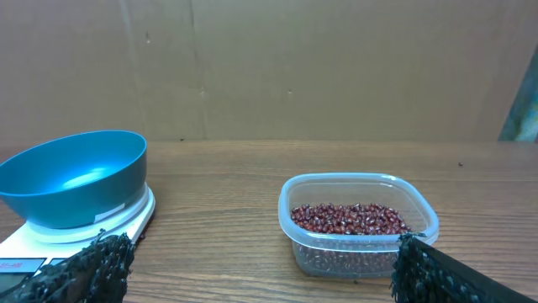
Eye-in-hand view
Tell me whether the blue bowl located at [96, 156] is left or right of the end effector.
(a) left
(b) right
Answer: (a) left
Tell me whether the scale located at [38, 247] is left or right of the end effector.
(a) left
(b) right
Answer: (a) left
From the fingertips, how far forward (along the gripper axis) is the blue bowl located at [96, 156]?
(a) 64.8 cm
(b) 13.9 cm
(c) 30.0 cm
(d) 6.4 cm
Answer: (c) 30.0 cm
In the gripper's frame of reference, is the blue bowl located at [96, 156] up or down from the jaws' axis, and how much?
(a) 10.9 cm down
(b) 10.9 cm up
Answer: (a) 10.9 cm down
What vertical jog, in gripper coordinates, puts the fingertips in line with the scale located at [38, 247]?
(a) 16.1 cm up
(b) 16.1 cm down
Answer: (b) 16.1 cm down
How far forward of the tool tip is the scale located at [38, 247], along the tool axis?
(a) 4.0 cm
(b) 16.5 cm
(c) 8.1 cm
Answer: (b) 16.5 cm
